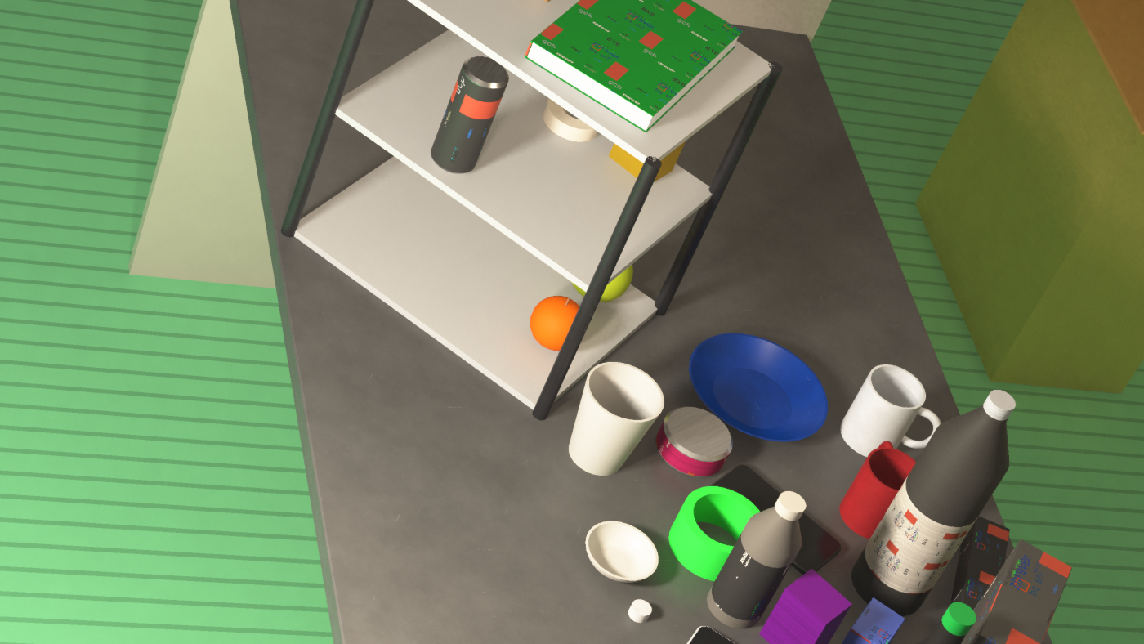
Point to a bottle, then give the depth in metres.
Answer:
(936, 507), 2.755 metres

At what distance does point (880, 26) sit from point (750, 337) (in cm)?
192.7

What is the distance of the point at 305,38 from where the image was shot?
3.282 metres

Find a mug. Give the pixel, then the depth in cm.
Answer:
[874,489], 290.2 cm

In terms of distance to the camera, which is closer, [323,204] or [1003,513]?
[323,204]

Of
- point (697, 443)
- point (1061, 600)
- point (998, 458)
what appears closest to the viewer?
point (998, 458)

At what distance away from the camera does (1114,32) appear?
4.045 m

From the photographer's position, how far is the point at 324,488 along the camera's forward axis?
107.41 inches

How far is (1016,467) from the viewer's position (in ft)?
13.392

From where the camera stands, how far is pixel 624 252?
285.3 cm

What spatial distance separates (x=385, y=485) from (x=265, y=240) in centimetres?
106.3

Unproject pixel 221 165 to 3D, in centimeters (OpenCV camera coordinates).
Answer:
(-49.9, -22.3, 363.0)

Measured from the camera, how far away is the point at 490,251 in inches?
121.38

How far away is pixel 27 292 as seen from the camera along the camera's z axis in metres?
3.653

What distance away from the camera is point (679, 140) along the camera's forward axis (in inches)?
106.61

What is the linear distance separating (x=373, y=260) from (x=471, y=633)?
54.8cm

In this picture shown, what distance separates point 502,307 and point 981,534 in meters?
0.620

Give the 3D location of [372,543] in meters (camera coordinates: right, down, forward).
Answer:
(-0.211, 0.234, 2.694)

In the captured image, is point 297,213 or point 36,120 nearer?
point 297,213
